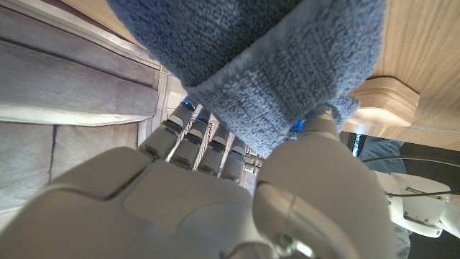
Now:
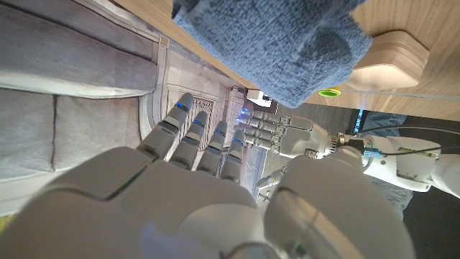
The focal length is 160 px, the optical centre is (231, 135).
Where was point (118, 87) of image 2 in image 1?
[118, 114]
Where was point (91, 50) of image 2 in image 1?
[94, 81]
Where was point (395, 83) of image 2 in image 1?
[389, 123]
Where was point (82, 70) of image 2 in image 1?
[83, 100]
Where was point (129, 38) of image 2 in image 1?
[131, 67]
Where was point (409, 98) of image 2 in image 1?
[405, 128]
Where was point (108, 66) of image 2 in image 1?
[109, 94]
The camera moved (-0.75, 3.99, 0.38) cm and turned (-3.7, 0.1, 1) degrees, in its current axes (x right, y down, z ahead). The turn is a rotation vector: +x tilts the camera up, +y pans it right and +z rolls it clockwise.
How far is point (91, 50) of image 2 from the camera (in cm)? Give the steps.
Match in image 1: (94, 81)
Lens distortion: small, but non-square pixels can throw off triangulation
Depth by eye ≈ 34.9 cm
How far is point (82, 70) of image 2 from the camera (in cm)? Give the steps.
Match in image 1: (83, 100)
Lens distortion: small, but non-square pixels can throw off triangulation
Depth by eye ≈ 34.1 cm
